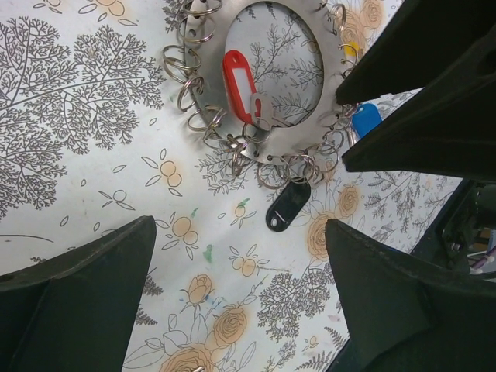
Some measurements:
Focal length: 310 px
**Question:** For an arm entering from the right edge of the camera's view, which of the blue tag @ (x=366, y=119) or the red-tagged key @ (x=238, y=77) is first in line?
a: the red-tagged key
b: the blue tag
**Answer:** b

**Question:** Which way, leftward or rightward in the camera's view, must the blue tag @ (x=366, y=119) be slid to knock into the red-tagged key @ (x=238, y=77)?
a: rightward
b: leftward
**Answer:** b

